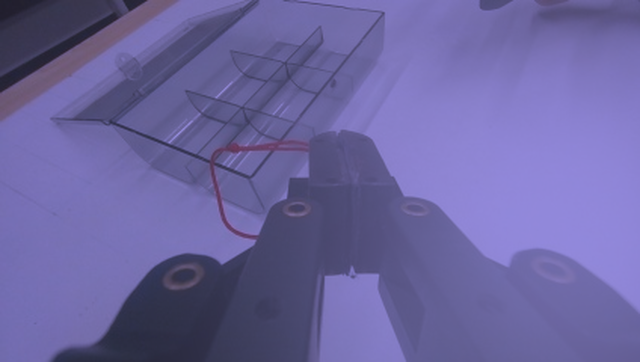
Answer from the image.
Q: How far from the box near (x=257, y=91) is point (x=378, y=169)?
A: about 21.7 centimeters
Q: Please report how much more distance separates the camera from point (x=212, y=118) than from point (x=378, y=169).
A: about 17.9 centimeters
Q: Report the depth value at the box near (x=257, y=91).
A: about 28.5 centimeters
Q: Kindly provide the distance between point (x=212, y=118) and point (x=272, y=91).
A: about 5.6 centimeters
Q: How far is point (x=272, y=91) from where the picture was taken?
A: about 28.1 centimeters
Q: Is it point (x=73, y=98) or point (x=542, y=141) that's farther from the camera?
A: point (x=73, y=98)
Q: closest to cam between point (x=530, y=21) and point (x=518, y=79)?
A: point (x=518, y=79)
